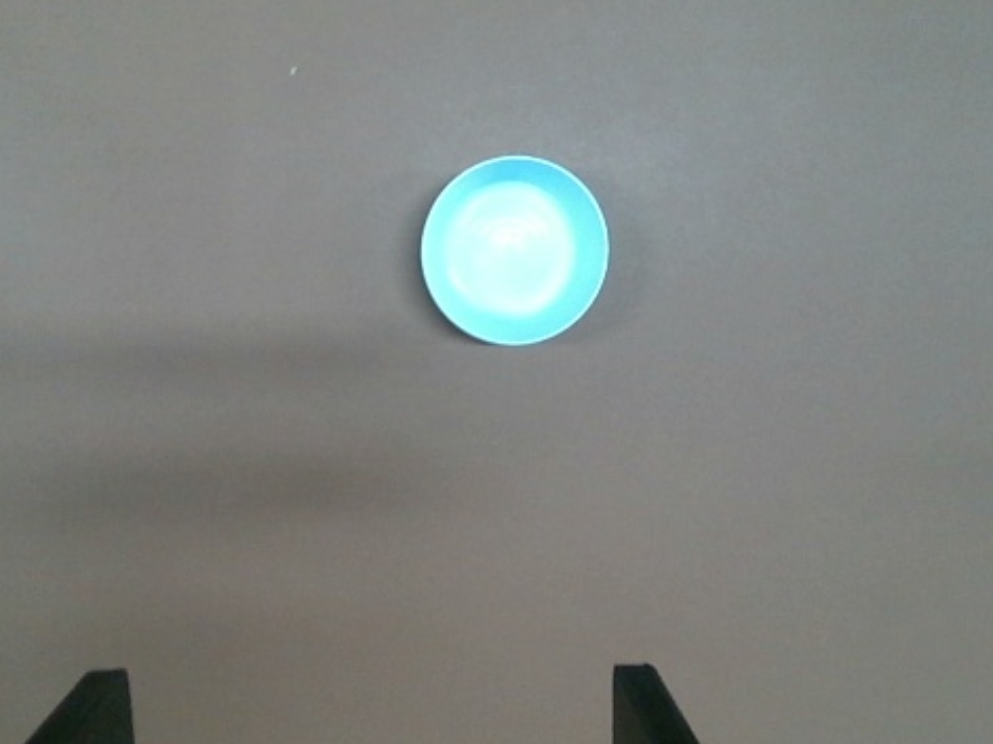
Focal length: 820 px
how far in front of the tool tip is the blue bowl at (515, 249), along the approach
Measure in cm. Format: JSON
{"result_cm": 40.8}
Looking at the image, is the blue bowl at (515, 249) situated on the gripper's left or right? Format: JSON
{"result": "right"}
